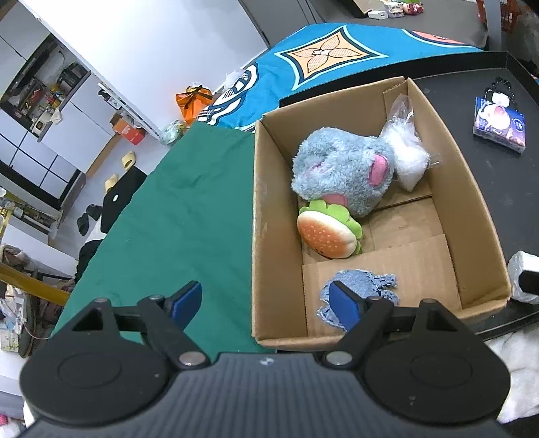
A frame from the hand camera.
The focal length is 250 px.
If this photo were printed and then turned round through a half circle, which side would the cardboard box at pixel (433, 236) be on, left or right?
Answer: Left
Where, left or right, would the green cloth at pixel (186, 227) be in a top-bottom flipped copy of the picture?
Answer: Left
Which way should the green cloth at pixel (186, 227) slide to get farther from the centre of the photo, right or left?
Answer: Left
